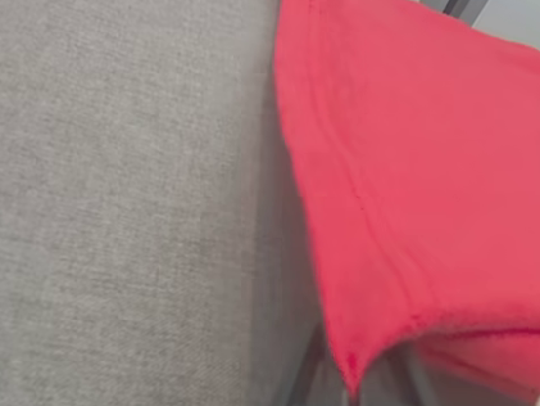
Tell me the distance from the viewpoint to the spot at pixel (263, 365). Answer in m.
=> 0.151 m
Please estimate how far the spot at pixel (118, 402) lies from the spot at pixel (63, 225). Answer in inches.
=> 1.9 in
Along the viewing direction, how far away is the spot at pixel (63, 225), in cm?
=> 16.1 cm
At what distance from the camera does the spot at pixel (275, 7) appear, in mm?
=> 281 mm
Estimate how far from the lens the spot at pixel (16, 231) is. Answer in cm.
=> 15.6 cm
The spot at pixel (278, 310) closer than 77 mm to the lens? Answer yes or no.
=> no
